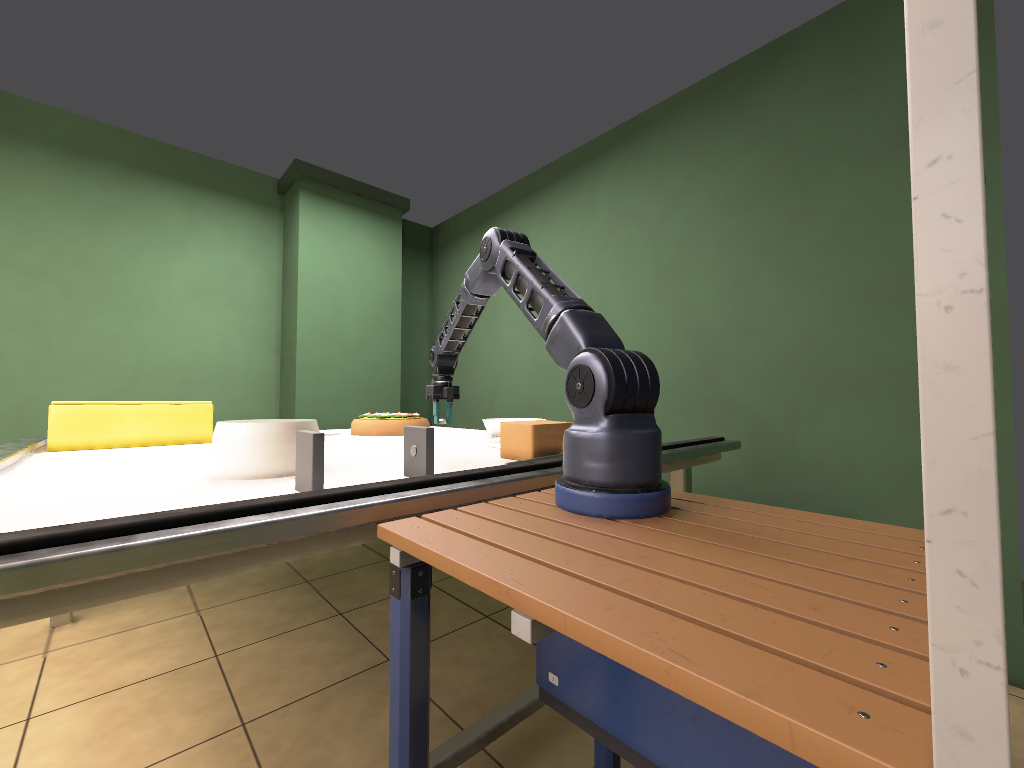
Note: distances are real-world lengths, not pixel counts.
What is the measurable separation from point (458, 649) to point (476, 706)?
0.345 meters

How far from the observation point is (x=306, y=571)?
101.23 inches

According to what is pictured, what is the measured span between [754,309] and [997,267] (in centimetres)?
82.6

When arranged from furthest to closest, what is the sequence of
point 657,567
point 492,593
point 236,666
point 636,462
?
point 236,666, point 636,462, point 657,567, point 492,593

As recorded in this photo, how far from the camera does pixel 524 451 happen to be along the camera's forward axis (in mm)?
1365

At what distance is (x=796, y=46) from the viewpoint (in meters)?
2.087

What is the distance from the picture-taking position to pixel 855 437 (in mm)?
1880

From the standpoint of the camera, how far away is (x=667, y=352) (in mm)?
2534

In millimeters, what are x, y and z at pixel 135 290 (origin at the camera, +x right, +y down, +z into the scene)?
(-2543, -631, 2884)

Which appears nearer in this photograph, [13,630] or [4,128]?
[13,630]

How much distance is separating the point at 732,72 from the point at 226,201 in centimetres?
350.9

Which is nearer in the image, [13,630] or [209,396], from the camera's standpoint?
[13,630]

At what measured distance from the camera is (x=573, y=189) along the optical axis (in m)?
3.097

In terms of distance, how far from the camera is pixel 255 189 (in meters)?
3.391

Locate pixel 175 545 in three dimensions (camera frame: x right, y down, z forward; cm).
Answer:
(-39.6, 19.0, 50.3)

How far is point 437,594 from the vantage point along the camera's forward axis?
7.430 ft

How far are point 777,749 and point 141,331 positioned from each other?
3789 mm

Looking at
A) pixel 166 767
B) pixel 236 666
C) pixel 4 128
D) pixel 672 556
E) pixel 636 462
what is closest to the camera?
pixel 672 556

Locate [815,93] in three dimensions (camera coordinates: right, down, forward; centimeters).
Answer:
(143.8, -137.6, 202.4)

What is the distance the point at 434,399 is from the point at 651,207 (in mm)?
1982

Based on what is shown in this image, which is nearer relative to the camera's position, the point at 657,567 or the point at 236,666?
the point at 657,567

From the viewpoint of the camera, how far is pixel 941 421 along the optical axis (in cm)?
20.6

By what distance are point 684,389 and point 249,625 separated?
8.166ft
